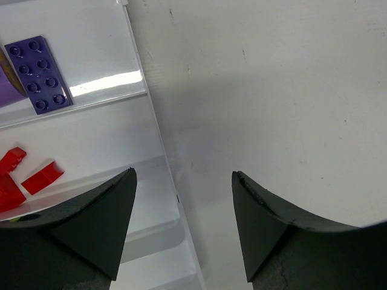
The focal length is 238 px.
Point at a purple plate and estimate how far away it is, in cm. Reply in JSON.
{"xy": [39, 72], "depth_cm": 21.1}
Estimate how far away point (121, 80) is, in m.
0.234
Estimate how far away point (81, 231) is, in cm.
7.9
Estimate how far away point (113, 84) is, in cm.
23.4
